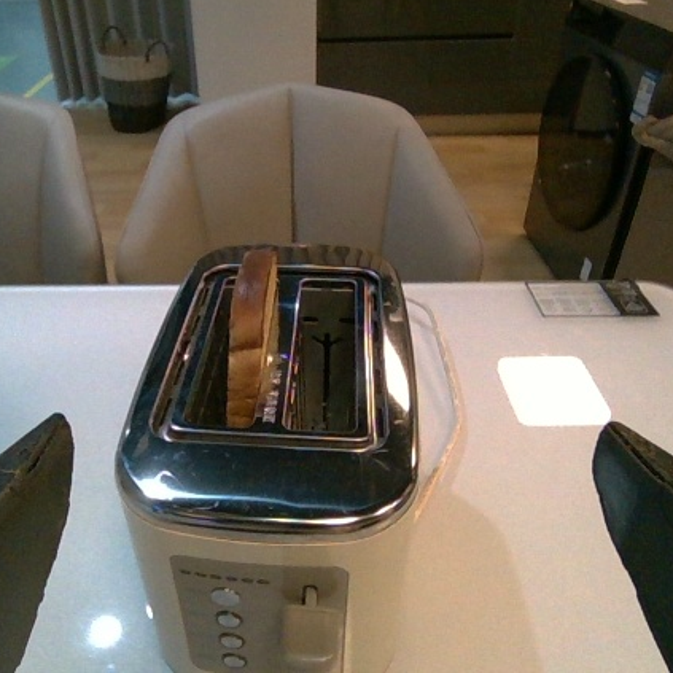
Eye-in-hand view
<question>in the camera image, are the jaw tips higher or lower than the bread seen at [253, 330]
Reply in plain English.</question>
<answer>In the camera image, the jaw tips appear lower than the bread seen at [253, 330].</answer>
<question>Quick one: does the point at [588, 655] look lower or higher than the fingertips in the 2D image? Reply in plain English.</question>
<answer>The point at [588, 655] is lower in the 2D image.</answer>
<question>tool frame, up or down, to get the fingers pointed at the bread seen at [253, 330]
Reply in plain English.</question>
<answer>To aim directly at the bread seen at [253, 330], the end effector must shift, in its own frame, down.</answer>
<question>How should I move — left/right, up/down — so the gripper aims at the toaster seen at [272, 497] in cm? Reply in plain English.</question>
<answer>To aim the arm at the toaster seen at [272, 497], jog it 1.2 cm left and 14.9 cm down.</answer>
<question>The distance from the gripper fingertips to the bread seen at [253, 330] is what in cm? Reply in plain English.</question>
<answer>The distance from the fingertips to the bread seen at [253, 330] is 24.6 cm.</answer>
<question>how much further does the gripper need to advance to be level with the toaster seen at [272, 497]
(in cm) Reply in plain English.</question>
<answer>Measured along the approach axis, the fingertips are short of the toaster seen at [272, 497] by 12.5 cm.</answer>
